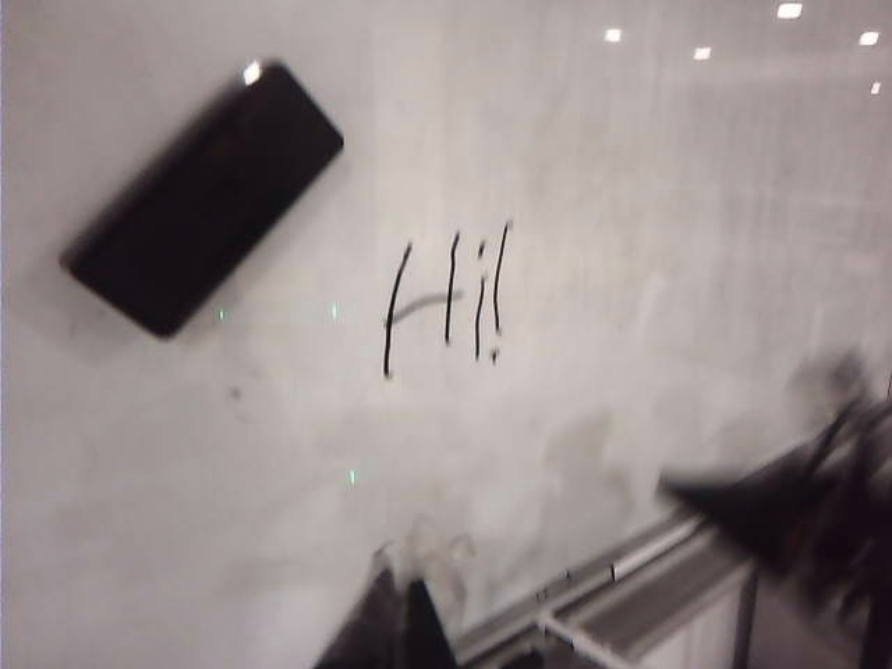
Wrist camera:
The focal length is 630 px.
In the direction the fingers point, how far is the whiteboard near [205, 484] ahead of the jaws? The forward offset of the whiteboard near [205, 484] from the gripper's fingertips along the approach axis is 17.8 cm.
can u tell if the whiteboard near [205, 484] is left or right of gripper To bring the tool in line with the whiteboard near [205, 484], nudge it left.
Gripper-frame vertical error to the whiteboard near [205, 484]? The up/down move of the end effector in its own frame that lines it up with the whiteboard near [205, 484] is 14.1 cm down.
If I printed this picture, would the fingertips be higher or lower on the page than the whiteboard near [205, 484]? The fingertips are lower in the picture.
